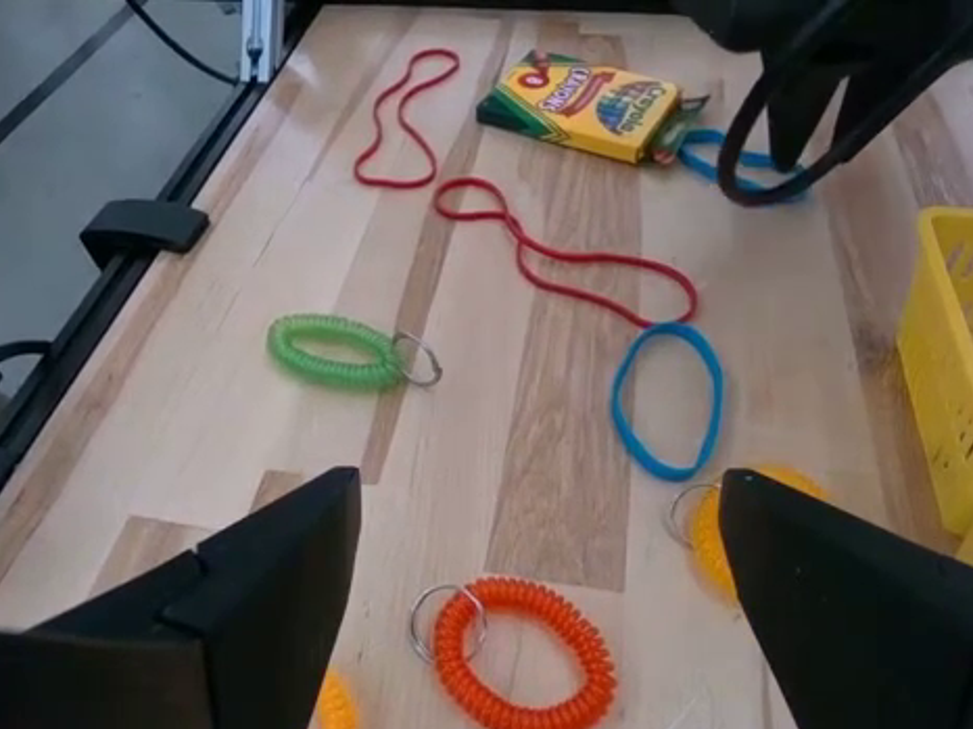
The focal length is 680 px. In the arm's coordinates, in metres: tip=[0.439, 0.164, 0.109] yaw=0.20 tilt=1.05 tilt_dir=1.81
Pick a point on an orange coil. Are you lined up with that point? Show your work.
Orange coil: at (533, 602)
Going straight down, the gripper lands at: (535, 698)
Error right in the picture ≈ 0.000 m
Error up in the picture ≈ 0.027 m
Picture right, in the arm's axes = (cos(yaw), sin(yaw)) = (cos(0.20), sin(0.20)) = (0.980, 0.199)
Picture up, in the arm's axes = (-sin(yaw), cos(yaw)) = (-0.199, 0.980)
Move = error right × picture right + error up × picture up = 0.000 × (0.980, 0.199) + 0.027 × (-0.199, 0.980) = (-0.005, 0.026) m
Target = tip + move = (0.439, 0.164) + (-0.005, 0.026) = (0.434, 0.190) m
Length of the move = √((-0.005)² + 0.026²) = 0.026 m
Lined up (within 0.02 m)? 0.026 ≥ 0.02, so no
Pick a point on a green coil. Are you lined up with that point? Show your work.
Green coil: at (372, 377)
Going straight down, the gripper lands at: (535, 698)
Error right in the picture ≈ -0.060 m
Error up in the picture ≈ 0.120 m
Picture right, in the arm's axes = (cos(yaw), sin(yaw)) = (cos(0.20), sin(0.20)) = (0.980, 0.199)
Picture up, in the arm's axes = (-sin(yaw), cos(yaw)) = (-0.199, 0.980)
Move = error right × picture right + error up × picture up = -0.060 × (0.980, 0.199) + 0.120 × (-0.199, 0.980) = (-0.083, 0.106) m
Target = tip + move = (0.439, 0.164) + (-0.083, 0.106) = (0.356, 0.270) m
Length of the move = √((-0.083)² + 0.106²) = 0.135 m
Lined up (within 0.02 m)? 0.135 ≥ 0.02, so no
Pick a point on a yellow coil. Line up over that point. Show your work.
Yellow coil: at (700, 535)
Going straight down, the gripper lands at: (535, 698)
Error right in the picture ≈ 0.057 m
Error up in the picture ≈ 0.049 m
Picture right, in the arm's axes = (cos(yaw), sin(yaw)) = (cos(0.20), sin(0.20)) = (0.980, 0.199)
Picture up, in the arm's axes = (-sin(yaw), cos(yaw)) = (-0.199, 0.980)
Move = error right × picture right + error up × picture up = 0.057 × (0.980, 0.199) + 0.049 × (-0.199, 0.980) = (0.046, 0.059) m
Target = tip + move = (0.439, 0.164) + (0.046, 0.059) = (0.485, 0.223) m
Length of the move = √(0.046² + 0.059²) = 0.075 m
Already lined up (within 0.02 m)? 0.075 ≥ 0.02, so no
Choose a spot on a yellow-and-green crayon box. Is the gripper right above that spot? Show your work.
Yellow-and-green crayon box: at (594, 107)
Going straight down, the gripper lands at: (535, 698)
Error right in the picture ≈ 0.046 m
Error up in the picture ≈ 0.294 m
Picture right, in the arm's axes = (cos(yaw), sin(yaw)) = (cos(0.20), sin(0.20)) = (0.980, 0.199)
Picture up, in the arm's axes = (-sin(yaw), cos(yaw)) = (-0.199, 0.980)
Move = error right × picture right + error up × picture up = 0.046 × (0.980, 0.199) + 0.294 × (-0.199, 0.980) = (-0.013, 0.297) m
Target = tip + move = (0.439, 0.164) + (-0.013, 0.297) = (0.426, 0.461) m
Length of the move = √((-0.013)² + 0.297²) = 0.297 m
Lined up (within 0.02 m)? 0.297 ≥ 0.02, so no
